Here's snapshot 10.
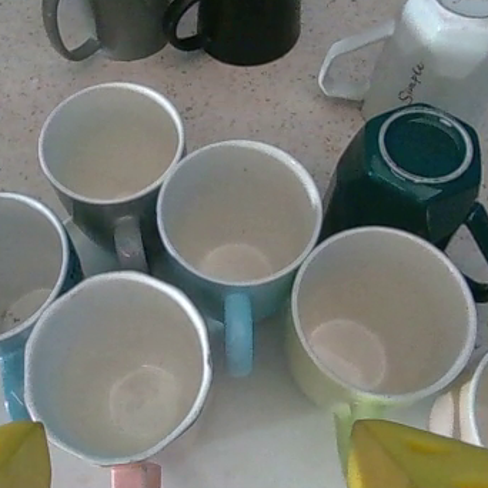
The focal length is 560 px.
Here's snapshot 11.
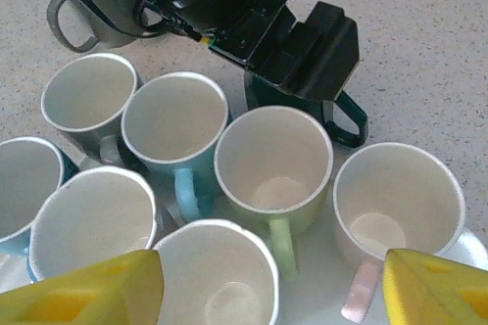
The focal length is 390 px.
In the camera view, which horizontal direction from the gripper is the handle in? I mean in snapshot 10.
Left.

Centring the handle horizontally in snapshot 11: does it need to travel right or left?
Left.

